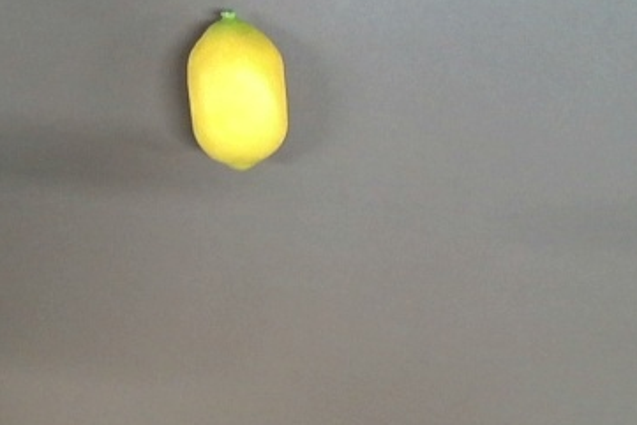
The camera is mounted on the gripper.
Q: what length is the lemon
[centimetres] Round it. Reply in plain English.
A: The physical length of the lemon comes to roughly 9 cm.
